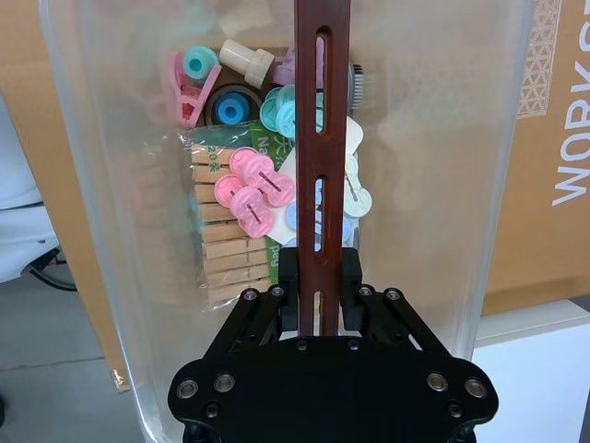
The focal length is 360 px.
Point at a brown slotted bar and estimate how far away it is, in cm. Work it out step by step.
Location: (322, 138)
Endpoints: (296, 167), (344, 167)
Span in the image = 344 − 296 = 48 px
Real span ≈ 2.0 cm
Depth = focal length × real span / span in the image = 360 × 2.0 / 48 = 15.0 cm
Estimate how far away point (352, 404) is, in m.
0.102
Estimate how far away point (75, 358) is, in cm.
92.8
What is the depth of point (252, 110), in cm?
27.0
